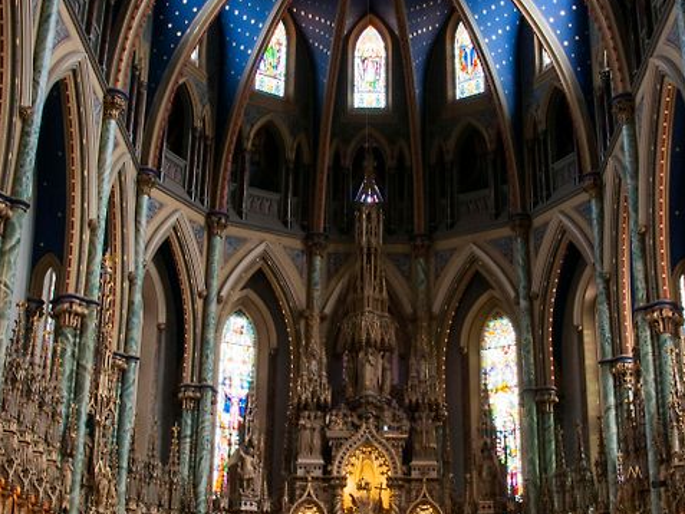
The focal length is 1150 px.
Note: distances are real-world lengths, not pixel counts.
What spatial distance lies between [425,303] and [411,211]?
9.66 ft

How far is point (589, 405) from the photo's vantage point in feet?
95.4

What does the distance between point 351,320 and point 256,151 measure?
6.28 m

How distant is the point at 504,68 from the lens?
105 feet

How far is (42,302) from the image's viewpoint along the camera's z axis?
2424cm

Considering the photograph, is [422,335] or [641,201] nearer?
[641,201]

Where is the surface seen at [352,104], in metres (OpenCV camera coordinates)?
(0.30, -4.62, 34.62)

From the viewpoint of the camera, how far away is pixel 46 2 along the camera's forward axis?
20467 millimetres

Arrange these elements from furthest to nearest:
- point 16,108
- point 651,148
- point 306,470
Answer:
point 306,470 → point 651,148 → point 16,108

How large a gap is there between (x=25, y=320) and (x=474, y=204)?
599 inches

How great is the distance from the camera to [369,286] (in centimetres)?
3055

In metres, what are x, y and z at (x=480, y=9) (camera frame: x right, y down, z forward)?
(3.82, -6.86, 31.72)

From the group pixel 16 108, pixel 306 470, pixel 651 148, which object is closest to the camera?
pixel 16 108

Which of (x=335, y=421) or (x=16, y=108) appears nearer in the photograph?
(x=16, y=108)

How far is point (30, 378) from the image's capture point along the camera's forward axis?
67.1ft

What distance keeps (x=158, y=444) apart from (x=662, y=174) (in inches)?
532

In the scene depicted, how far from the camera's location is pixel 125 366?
26479mm

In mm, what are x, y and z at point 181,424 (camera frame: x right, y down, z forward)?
(-4064, 4229, 29073)

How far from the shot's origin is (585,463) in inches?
1065

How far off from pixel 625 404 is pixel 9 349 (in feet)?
42.1

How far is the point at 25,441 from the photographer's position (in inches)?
787

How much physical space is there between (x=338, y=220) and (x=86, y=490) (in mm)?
12736

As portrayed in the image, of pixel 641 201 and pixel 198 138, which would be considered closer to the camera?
pixel 641 201
